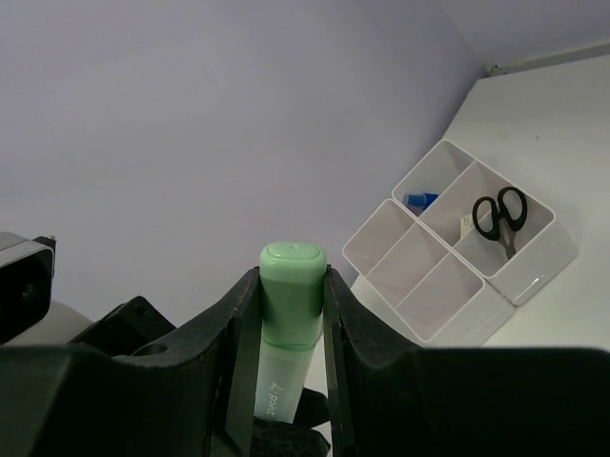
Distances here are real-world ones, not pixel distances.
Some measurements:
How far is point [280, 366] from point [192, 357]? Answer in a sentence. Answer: My estimate is 0.096 meters.
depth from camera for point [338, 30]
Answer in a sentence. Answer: I'd say 0.582 meters.
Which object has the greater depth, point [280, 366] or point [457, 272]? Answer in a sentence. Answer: Point [457, 272] is deeper.
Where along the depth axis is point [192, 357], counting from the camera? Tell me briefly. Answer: 0.067 meters from the camera.
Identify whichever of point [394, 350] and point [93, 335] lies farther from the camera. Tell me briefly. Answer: Point [93, 335].
